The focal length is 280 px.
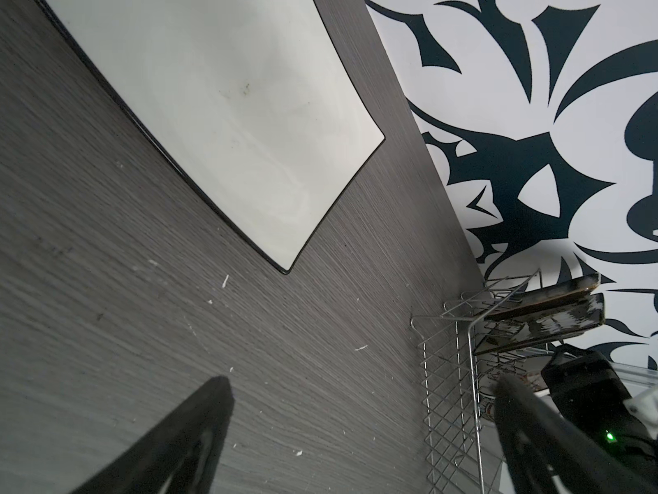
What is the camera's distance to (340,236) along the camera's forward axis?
32.5 cm

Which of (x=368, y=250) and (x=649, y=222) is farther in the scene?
(x=649, y=222)

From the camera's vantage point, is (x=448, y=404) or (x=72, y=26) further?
(x=448, y=404)

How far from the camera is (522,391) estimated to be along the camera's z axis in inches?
3.16

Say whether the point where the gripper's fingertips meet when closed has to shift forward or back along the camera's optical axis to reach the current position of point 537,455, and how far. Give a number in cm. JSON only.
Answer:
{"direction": "back", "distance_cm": 2.2}

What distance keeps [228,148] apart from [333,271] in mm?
159

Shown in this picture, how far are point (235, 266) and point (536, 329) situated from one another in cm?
49.1

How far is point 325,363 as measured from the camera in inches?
12.04

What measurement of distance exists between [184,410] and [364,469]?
1.135 feet

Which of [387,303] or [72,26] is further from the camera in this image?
[387,303]

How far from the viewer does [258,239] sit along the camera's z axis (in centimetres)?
23.4

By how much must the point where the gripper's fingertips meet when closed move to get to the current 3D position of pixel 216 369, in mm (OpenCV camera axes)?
(-97, 42, 136)

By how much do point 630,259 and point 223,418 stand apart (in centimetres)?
71.4

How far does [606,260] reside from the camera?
0.494 metres

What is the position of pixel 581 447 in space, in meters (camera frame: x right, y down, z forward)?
(0.059, 0.044, 0.060)

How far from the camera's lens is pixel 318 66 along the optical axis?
287mm

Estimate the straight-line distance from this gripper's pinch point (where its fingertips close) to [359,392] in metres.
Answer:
0.273

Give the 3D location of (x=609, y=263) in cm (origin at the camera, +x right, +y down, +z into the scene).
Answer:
(56.3, 3.2, 49.4)

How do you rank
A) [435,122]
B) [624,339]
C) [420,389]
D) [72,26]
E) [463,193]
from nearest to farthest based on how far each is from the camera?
[72,26], [420,389], [435,122], [463,193], [624,339]

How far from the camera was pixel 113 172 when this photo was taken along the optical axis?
0.193 m

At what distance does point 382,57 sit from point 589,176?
381 mm

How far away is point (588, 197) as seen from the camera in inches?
16.88

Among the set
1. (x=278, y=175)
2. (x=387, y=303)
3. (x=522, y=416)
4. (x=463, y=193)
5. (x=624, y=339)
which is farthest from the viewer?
(x=624, y=339)

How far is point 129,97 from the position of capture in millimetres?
184

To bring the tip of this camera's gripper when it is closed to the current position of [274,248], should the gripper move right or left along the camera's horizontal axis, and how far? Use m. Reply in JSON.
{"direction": "left", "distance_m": 0.055}

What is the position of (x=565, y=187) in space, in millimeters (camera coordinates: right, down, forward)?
(416, -97, 437)

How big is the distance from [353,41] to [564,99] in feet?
1.011
